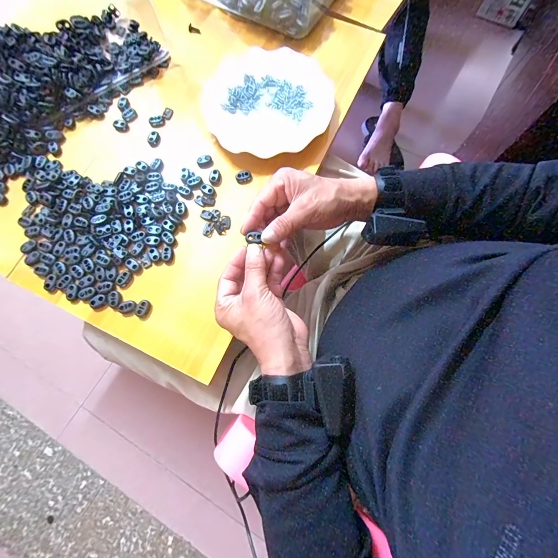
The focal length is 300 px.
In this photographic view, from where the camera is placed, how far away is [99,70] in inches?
17.49

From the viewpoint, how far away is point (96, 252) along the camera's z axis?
1.253 feet

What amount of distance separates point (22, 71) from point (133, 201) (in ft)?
0.814

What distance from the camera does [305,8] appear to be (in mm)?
452

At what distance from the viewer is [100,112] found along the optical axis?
0.446 metres

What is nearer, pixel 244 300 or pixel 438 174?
pixel 244 300

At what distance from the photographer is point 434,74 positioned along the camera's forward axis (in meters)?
1.335

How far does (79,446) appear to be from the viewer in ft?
2.582

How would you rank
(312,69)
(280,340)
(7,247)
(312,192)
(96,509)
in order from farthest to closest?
(96,509)
(312,69)
(7,247)
(312,192)
(280,340)

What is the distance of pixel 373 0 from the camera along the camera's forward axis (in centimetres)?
52.3

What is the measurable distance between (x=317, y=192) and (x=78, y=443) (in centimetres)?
91.3

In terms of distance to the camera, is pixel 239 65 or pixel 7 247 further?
pixel 239 65

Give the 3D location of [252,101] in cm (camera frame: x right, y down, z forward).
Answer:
(-3.9, -26.6, 44.2)

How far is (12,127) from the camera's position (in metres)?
0.413

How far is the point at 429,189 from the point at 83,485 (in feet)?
3.359

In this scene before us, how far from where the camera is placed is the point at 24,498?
0.765 metres

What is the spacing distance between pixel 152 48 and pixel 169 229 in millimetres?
298

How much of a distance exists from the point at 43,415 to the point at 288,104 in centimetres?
99.0

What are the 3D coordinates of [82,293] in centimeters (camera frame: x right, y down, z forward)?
(-24.6, 1.8, 37.0)

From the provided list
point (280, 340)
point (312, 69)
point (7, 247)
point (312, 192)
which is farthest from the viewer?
point (312, 69)

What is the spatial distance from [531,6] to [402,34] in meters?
0.742

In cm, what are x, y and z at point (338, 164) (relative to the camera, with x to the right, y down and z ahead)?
(9.4, -18.2, 46.7)
